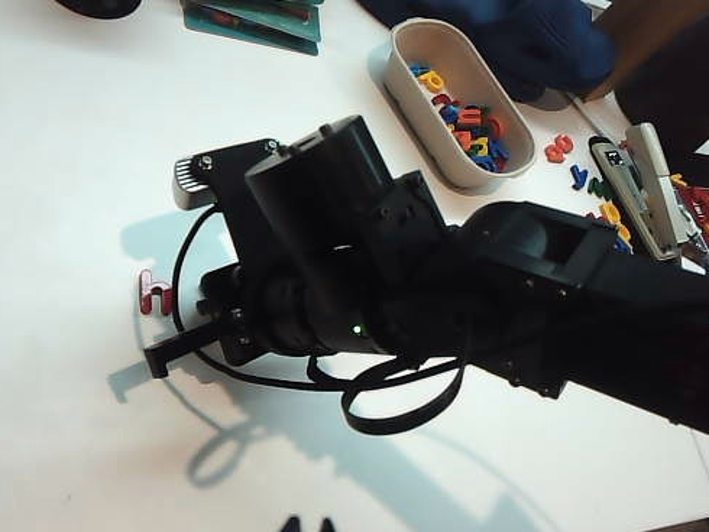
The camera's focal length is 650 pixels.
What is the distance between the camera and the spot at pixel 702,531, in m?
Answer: 1.584 metres
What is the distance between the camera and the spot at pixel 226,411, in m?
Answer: 0.446 metres
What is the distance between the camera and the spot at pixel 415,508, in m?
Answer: 0.473 metres
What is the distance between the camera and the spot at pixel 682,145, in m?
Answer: 0.860 metres
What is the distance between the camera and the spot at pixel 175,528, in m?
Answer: 0.399 metres
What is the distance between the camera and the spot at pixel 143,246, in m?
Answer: 0.476 metres
